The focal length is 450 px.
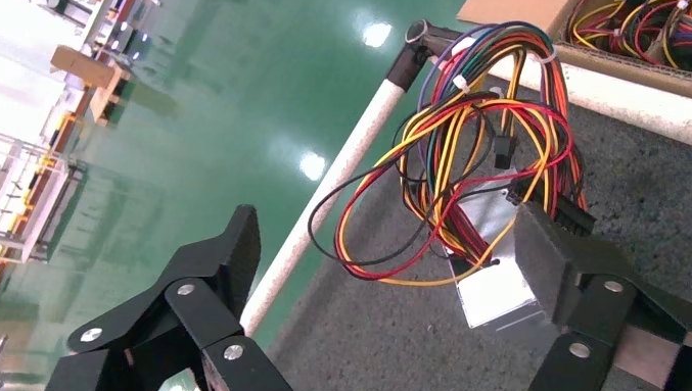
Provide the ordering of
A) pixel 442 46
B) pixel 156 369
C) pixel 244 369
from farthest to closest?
pixel 442 46 > pixel 156 369 > pixel 244 369

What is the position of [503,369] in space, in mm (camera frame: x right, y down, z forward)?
(136, 150, 376)

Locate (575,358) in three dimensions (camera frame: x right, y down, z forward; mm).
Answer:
(44, 32, 84)

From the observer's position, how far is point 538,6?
1.332 ft

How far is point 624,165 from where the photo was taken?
36.3 cm

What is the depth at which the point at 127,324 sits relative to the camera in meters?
0.102

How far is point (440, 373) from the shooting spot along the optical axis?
1.364ft

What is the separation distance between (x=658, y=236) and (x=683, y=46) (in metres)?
0.139

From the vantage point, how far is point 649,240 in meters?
0.333

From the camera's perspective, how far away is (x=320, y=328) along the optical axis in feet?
1.799

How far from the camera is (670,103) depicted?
28.4cm

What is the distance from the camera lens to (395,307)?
47.8 cm

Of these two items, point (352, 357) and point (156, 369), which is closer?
point (156, 369)

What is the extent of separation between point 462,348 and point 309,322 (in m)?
0.222

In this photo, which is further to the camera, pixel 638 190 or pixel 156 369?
pixel 638 190

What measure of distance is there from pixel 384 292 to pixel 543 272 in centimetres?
37.1

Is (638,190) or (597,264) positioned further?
(638,190)

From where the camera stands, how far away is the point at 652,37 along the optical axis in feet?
1.098

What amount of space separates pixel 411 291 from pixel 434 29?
282mm

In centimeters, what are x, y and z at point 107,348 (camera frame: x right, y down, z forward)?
(-5.0, 3.2, 9.4)

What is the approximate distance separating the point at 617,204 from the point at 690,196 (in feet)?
0.164

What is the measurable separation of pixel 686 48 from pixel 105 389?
1.270 feet

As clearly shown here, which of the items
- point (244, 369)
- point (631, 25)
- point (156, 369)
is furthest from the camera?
point (631, 25)
